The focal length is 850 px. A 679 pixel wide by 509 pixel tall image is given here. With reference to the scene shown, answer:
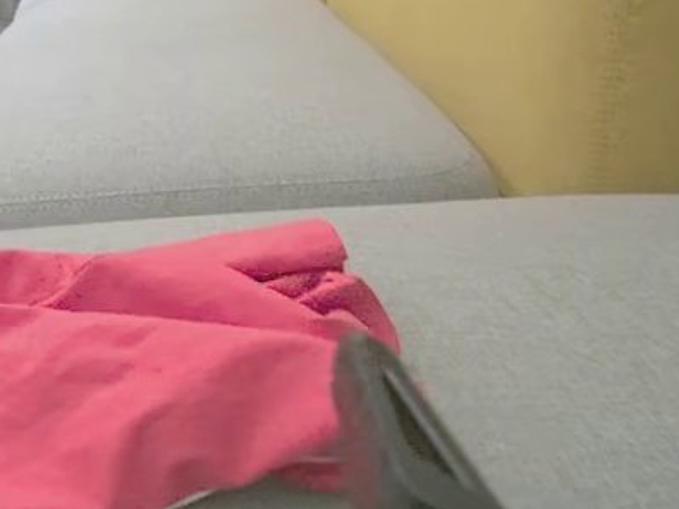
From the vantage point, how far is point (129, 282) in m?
0.30

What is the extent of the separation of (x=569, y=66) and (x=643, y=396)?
15.86 inches

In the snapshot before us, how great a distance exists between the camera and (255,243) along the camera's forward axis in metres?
0.34

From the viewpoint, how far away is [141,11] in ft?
4.01

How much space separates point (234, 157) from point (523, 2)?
0.869ft

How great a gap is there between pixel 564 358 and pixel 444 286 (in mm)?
71

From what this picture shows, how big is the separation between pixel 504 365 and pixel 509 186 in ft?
1.45

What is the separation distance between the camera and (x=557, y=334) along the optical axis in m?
0.38

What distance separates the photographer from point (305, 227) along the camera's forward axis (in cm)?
34.9

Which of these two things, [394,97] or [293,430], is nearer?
[293,430]

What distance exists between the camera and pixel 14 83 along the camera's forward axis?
2.798 feet

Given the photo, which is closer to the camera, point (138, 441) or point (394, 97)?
point (138, 441)

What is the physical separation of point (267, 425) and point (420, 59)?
2.671 feet

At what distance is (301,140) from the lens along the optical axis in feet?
2.35

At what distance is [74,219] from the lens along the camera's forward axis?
0.65 m

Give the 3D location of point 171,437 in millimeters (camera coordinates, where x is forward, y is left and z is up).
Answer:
(247, 50, -55)

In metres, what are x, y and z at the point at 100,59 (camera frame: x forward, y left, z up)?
(0.924, 0.264, 0.219)

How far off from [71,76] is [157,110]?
0.536 feet

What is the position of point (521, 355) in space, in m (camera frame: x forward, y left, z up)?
(0.361, -0.071, -0.041)

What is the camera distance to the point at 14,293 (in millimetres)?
305
